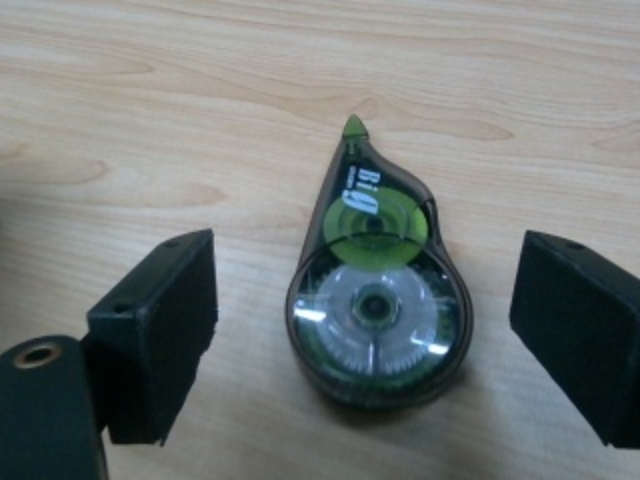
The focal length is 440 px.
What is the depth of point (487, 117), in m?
0.173
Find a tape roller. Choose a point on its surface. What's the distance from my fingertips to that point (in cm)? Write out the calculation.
Where the fingertips would meet: pixel (355, 265), depth ≈ 11.2 cm
Tape roller: pixel (379, 305), depth ≈ 11.5 cm
Forward = object depth - fingertip depth = 11.5 - 11.2 = 0.3 cm
Right of the fingertips ≈ 0.6 cm
Down from the fingertips ≈ 1.1 cm
Total distance = sqrt(forward^2 + right^2 + down^2) = sqrt(0.3^2 + 0.6^2 + 1.1^2) = 1.3 cm
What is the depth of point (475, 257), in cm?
13.7
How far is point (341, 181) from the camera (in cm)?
14.1
